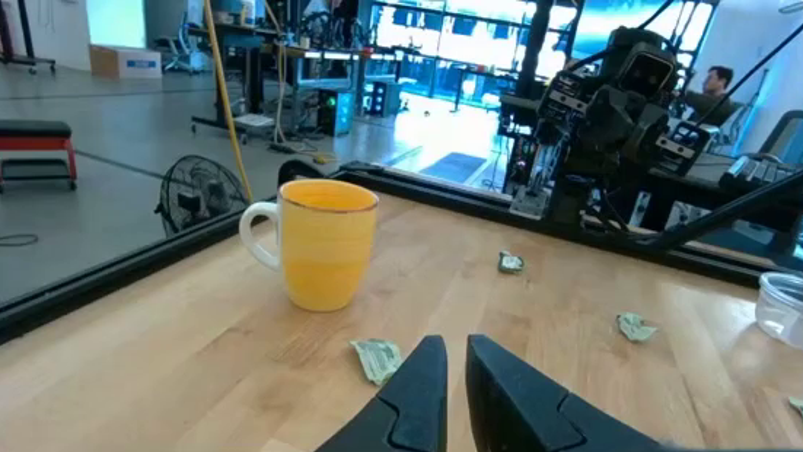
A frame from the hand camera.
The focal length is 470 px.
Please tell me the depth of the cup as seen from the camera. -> I'd estimate 377 mm.
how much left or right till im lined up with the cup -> From here, 80 mm left.
